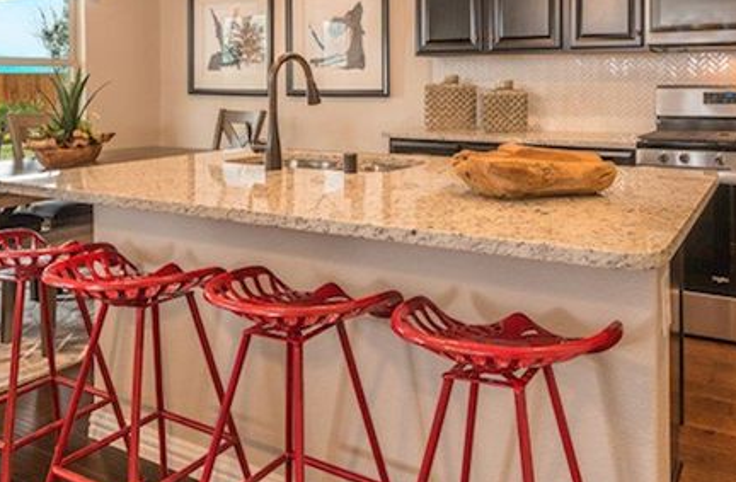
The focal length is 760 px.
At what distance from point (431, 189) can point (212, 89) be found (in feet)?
13.4

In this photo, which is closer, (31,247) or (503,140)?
(31,247)

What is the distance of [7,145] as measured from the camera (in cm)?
497

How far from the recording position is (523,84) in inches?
177

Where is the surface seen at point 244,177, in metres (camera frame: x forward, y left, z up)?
(2.27, 0.37, 0.19)

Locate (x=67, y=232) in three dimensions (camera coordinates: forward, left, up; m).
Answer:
(3.74, 1.50, 0.05)

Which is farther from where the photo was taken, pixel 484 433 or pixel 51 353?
pixel 51 353

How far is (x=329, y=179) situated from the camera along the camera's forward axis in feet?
7.36

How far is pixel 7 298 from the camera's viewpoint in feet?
10.9

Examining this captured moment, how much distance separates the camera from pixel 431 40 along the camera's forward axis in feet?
14.2

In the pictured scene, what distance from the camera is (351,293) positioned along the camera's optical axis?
78.0 inches

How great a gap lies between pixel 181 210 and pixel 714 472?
178 cm

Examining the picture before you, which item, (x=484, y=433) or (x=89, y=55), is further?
(x=89, y=55)

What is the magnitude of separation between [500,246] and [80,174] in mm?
1459

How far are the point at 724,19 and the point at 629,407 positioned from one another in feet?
8.55

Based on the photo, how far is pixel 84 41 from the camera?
17.5 ft

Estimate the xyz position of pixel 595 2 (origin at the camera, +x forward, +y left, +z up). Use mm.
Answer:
(3839, -1164, 1226)

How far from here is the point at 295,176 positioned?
7.57 feet

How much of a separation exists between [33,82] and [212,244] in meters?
3.64

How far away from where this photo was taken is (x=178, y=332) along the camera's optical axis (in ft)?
7.62

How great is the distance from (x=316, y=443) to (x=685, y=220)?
1.10m

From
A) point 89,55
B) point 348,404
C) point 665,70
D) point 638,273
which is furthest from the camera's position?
point 89,55

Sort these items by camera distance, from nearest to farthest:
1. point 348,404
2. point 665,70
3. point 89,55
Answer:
point 348,404 → point 665,70 → point 89,55
